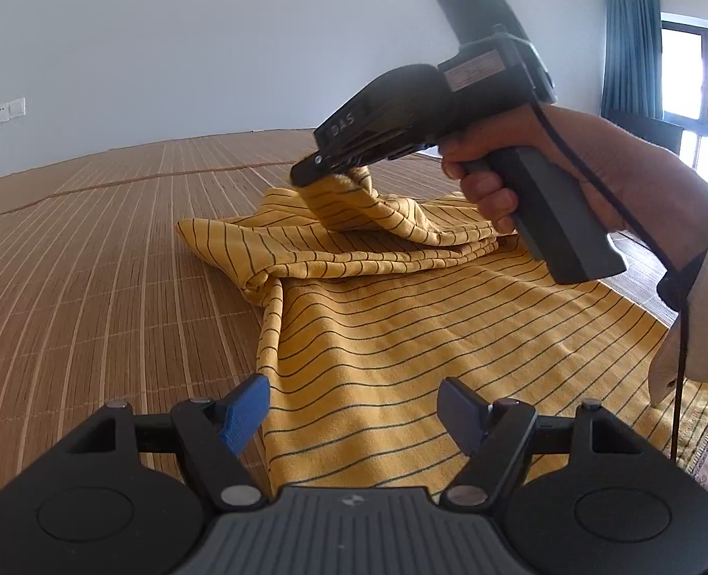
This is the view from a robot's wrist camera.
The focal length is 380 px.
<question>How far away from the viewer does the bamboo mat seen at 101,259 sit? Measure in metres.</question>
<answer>~0.336m</answer>
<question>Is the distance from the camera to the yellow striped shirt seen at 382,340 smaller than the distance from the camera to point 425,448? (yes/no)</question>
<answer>No</answer>
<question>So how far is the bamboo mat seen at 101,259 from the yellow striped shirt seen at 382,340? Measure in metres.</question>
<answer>~0.302m</answer>
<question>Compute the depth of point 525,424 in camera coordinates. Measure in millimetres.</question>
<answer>~84mm</answer>
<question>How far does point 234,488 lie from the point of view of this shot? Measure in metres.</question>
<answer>~0.061m</answer>
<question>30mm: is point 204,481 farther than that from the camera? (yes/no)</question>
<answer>Yes</answer>
